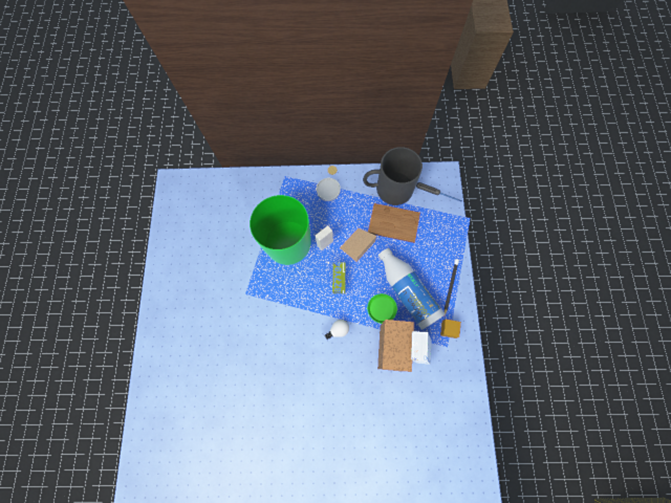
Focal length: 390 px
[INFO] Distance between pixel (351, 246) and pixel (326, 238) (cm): 7
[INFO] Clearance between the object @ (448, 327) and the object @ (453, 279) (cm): 1
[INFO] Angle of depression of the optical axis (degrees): 73
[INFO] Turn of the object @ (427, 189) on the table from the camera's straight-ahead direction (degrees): 63
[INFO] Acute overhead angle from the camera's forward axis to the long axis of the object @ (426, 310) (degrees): 29
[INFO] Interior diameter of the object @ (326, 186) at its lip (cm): 6
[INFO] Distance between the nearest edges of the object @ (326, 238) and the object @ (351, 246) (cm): 2
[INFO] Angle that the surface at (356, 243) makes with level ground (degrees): 38
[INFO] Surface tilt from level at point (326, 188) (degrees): 1
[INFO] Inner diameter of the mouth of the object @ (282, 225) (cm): 12
